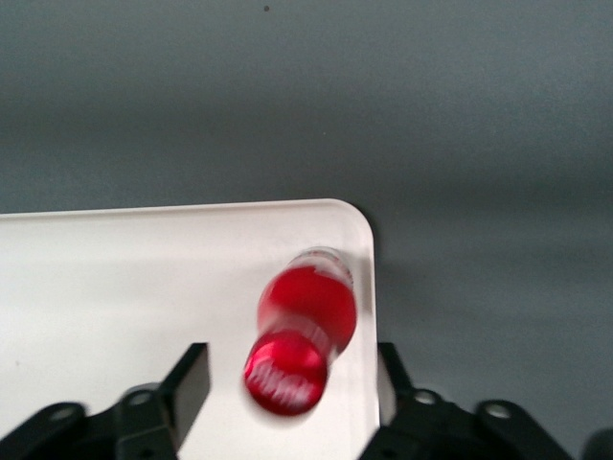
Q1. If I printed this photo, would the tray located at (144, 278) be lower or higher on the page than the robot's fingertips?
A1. Higher.

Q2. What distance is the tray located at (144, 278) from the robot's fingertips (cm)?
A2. About 19.4 centimeters.

